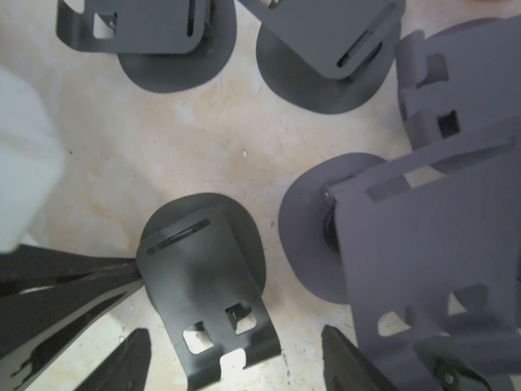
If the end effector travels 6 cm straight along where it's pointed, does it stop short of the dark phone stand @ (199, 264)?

No

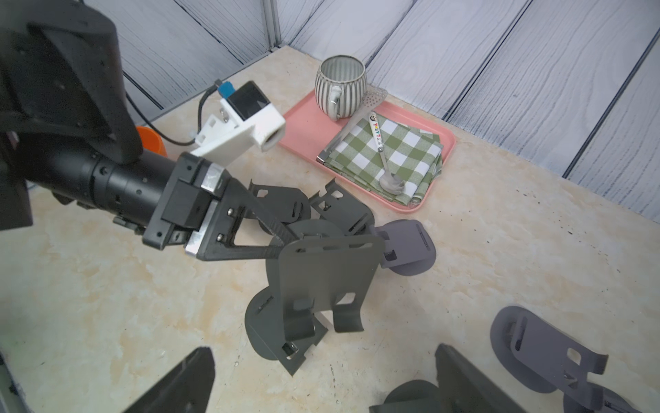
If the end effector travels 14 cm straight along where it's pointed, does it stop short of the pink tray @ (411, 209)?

Yes

